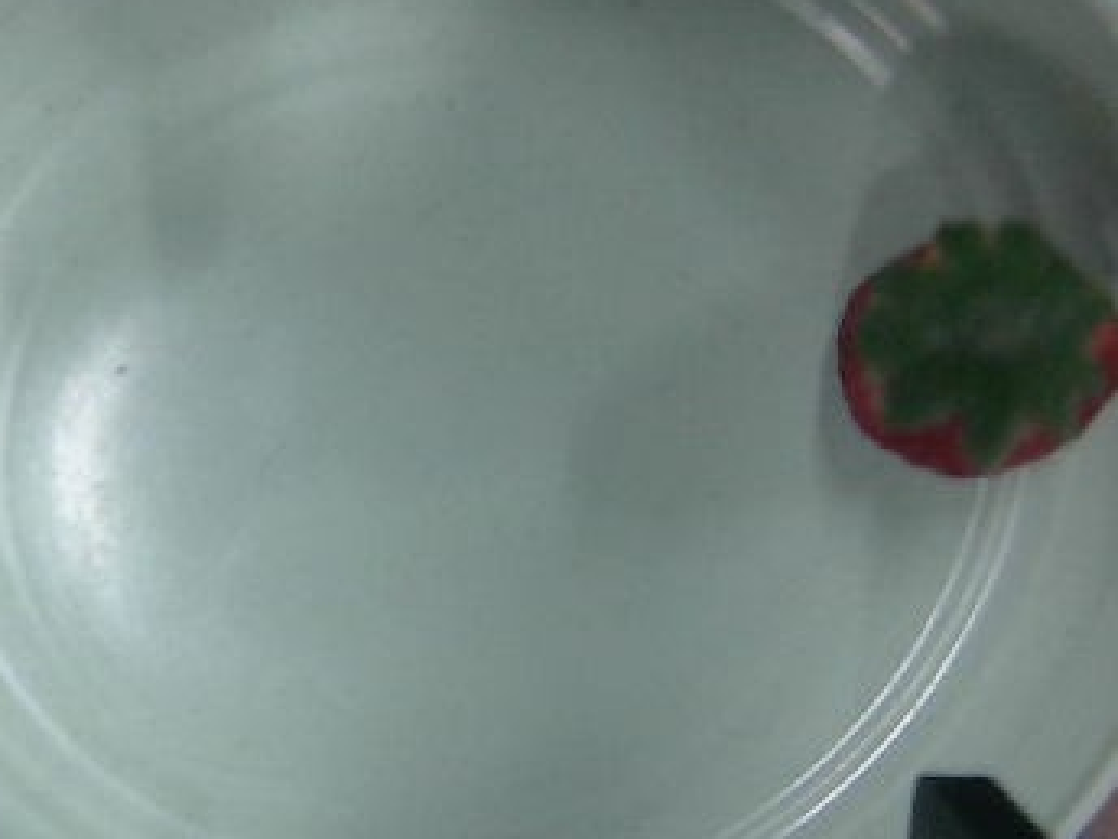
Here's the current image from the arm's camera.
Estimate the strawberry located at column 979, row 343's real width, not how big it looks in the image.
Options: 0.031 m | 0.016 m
0.031 m

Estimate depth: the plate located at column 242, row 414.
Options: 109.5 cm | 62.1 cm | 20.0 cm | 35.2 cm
20.0 cm

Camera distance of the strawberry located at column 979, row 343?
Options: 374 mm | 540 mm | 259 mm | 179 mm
179 mm

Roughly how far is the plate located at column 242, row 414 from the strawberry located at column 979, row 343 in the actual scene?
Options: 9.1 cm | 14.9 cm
9.1 cm

